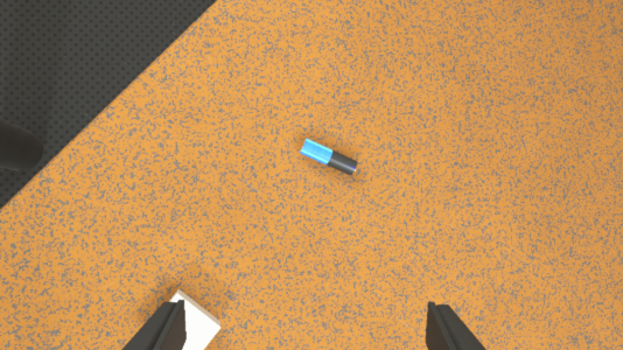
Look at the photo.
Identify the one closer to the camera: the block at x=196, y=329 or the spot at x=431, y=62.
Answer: The block at x=196, y=329.
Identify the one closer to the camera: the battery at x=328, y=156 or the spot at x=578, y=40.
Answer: The battery at x=328, y=156.
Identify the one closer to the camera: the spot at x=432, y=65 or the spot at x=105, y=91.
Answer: The spot at x=432, y=65.
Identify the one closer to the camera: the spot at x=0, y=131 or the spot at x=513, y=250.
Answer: The spot at x=513, y=250.
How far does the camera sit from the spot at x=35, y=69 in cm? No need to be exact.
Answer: About 106 cm.
